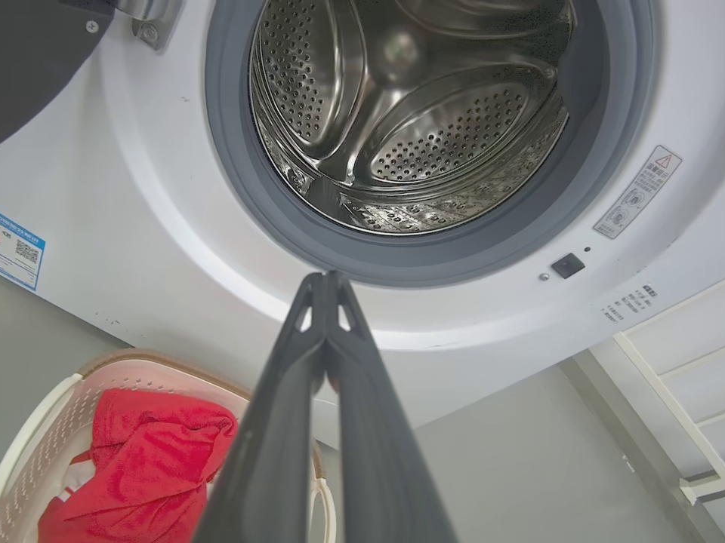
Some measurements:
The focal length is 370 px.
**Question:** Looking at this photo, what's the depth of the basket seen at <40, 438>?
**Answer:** 30.0 cm.

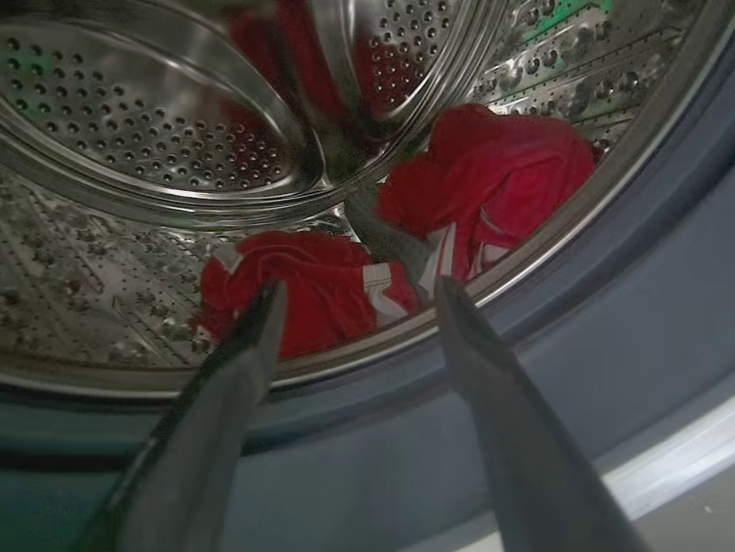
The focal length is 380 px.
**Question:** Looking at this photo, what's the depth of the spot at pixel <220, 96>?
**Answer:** 39.4 cm.

